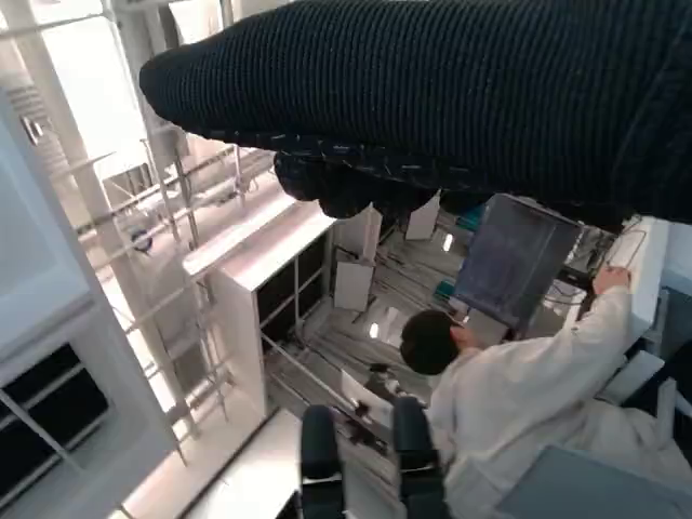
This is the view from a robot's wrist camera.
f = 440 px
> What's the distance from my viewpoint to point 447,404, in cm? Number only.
112.2
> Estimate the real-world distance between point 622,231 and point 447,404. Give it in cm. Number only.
103.1
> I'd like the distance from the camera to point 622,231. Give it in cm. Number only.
161.4
